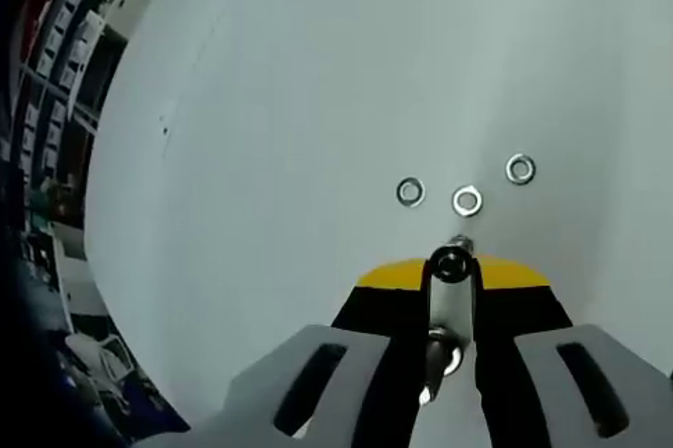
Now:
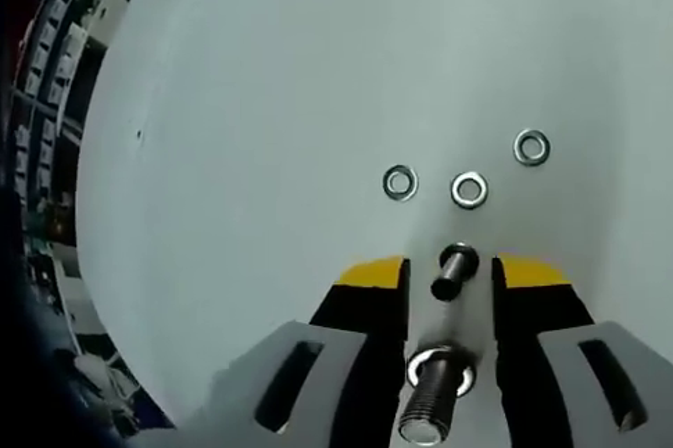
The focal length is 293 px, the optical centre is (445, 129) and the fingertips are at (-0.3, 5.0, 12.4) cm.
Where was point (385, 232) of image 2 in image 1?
[398, 235]
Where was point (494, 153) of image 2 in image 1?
[490, 171]
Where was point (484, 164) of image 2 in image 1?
[481, 180]
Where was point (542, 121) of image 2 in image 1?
[535, 146]
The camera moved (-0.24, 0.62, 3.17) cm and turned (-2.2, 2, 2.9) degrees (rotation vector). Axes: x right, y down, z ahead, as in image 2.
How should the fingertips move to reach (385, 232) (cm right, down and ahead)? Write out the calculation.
Match in image 1: (398, 235)
Lens distortion: small
Without the rotation = (398, 235) rotated by (2.2, -2, -2.9) degrees = (393, 225)
Shift in x = 393 − 385 = 8 px, too small to triangulate
Depth by eye ≈ 15.2 cm
Right of the camera ≈ -3.3 cm
Down from the camera ≈ 5.6 cm
Offset = (right, down, depth) − fingertips = (-3.3, 5.6, 15.2) − (-0.3, 5.0, 12.4) = (-3.0, 0.6, 2.8) cm
Would the fingertips close on that exact spot? no
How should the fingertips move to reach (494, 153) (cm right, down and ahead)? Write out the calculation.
Match in image 1: (490, 171)
Lens distortion: too large to triangulate
Depth by eye ≈ 15.5 cm
Right of the camera = (x − centre x) × depth ÷ focal length = (494 − 445) × 15.5 ÷ 293 = 2.6 cm
Down from the camera = (y − centre y) × depth ÷ focal length = (153 − 129) × 15.5 ÷ 293 = 1.3 cm
Offset = (right, down, depth) − fingertips = (2.6, 1.3, 15.5) − (-0.3, 5.0, 12.4) = (2.9, -3.7, 3.1) cm
Would the fingertips close on that exact spot? no
